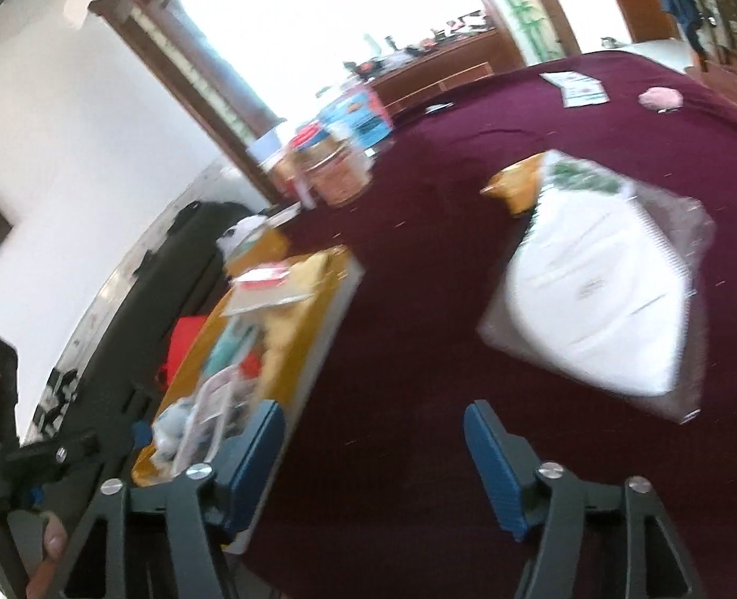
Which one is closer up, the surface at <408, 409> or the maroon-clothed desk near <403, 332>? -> the surface at <408, 409>
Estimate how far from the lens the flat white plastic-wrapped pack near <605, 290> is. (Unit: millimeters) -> approx. 142 millimeters
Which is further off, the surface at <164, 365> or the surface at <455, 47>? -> the surface at <164, 365>
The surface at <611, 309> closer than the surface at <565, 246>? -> yes
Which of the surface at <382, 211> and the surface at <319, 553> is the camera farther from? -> the surface at <382, 211>
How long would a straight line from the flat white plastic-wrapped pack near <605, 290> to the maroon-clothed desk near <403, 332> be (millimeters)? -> approx. 150 millimeters
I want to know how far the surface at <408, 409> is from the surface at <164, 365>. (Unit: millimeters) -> approx. 1220 millimeters
